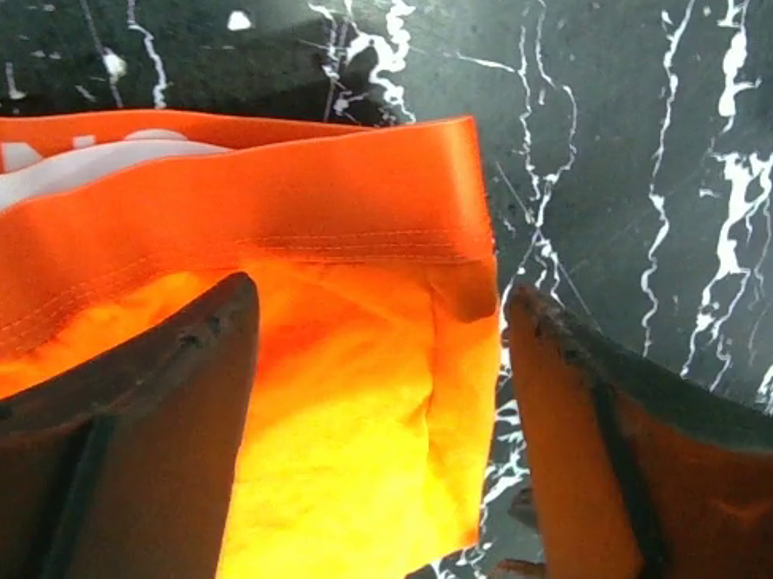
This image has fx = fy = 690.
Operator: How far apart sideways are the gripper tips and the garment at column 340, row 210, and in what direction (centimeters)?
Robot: 0.8 cm to the left.
